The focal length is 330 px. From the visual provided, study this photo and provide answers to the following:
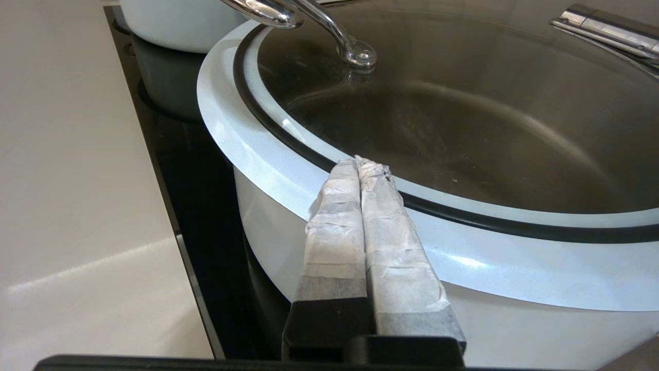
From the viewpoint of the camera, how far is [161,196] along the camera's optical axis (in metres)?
0.275

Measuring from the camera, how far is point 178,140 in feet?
1.088

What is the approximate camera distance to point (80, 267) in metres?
0.219

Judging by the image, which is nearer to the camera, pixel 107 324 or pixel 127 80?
pixel 107 324

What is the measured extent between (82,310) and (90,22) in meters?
0.564

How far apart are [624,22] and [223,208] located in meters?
0.408

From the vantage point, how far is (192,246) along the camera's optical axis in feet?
0.792

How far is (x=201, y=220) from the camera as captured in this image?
0.260 metres

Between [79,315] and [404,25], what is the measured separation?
355 mm

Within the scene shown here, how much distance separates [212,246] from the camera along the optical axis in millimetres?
243

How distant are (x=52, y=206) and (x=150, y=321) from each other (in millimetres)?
134

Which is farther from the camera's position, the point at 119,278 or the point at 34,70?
the point at 34,70

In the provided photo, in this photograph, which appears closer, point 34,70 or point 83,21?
point 34,70

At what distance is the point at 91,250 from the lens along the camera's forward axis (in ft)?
0.750

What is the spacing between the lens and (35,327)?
19.0 centimetres

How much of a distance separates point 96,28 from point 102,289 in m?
0.525

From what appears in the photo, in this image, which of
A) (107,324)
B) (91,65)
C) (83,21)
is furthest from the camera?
(83,21)

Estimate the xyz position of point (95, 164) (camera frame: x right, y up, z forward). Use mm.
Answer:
(-207, 20, 289)

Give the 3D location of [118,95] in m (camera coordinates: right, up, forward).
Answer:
(-0.247, 0.107, 0.383)

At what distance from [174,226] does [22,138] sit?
0.625ft

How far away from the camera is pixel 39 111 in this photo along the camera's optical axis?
34.0 cm

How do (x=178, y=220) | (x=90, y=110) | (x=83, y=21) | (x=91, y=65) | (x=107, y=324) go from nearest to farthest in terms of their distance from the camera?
1. (x=107, y=324)
2. (x=178, y=220)
3. (x=90, y=110)
4. (x=91, y=65)
5. (x=83, y=21)

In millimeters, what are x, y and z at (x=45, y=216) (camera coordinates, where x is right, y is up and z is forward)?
(-212, -22, 244)
